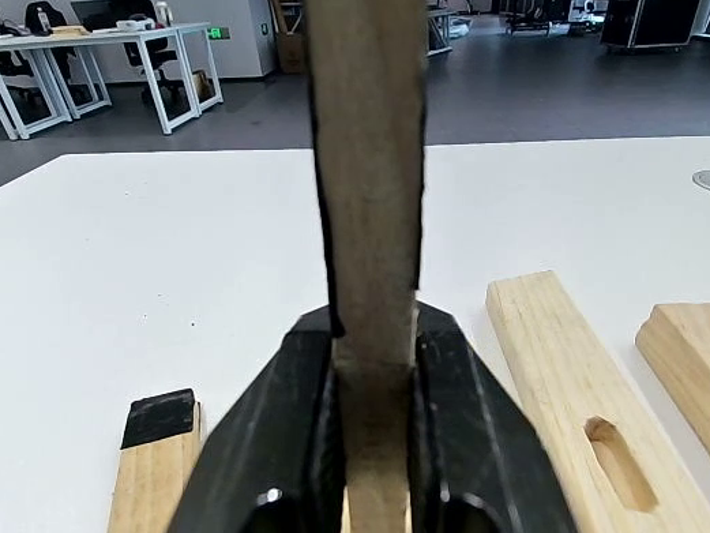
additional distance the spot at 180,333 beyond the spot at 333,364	16.5 cm
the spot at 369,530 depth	8.2 cm
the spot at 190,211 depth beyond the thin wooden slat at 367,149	31.4 cm
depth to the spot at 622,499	11.7 cm
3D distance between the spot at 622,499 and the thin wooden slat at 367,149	13.3 cm
